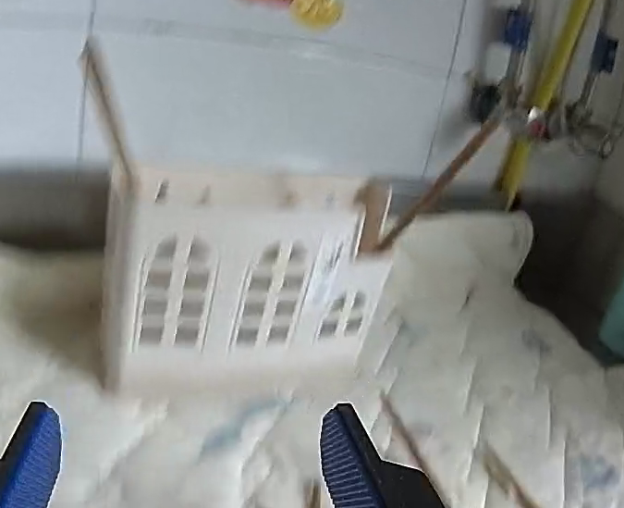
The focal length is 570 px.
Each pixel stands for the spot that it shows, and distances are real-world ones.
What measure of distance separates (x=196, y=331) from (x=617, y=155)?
2.055 feet

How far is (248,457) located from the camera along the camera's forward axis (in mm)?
331

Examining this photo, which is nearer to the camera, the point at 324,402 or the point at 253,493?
the point at 253,493

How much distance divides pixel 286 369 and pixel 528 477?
0.20m

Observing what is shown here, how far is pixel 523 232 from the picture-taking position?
2.035 feet

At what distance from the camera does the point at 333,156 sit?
50.3cm

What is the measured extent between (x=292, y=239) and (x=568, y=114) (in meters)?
0.42

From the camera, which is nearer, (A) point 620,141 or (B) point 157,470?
(B) point 157,470

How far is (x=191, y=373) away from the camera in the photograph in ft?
1.16

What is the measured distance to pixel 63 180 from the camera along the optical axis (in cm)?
37.9

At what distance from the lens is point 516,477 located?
367mm

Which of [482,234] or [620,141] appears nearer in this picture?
[482,234]

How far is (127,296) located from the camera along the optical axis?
12.46 inches

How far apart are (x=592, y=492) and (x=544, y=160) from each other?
39.7 cm

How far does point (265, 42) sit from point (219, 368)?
24.8 centimetres

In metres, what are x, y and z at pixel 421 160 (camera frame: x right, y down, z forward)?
(0.110, -0.091, 0.554)

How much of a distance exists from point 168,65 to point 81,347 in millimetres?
217

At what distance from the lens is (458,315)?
569 mm

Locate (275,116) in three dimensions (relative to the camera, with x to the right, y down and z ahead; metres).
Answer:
(-0.028, -0.112, 0.457)

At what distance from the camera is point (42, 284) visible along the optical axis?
0.37 meters

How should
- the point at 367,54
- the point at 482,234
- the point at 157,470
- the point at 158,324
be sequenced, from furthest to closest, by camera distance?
the point at 482,234, the point at 367,54, the point at 158,324, the point at 157,470

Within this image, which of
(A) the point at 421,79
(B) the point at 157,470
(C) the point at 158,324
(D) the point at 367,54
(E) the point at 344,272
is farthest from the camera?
(A) the point at 421,79

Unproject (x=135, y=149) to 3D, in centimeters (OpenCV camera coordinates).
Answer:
(-13.2, -8.1, 41.4)
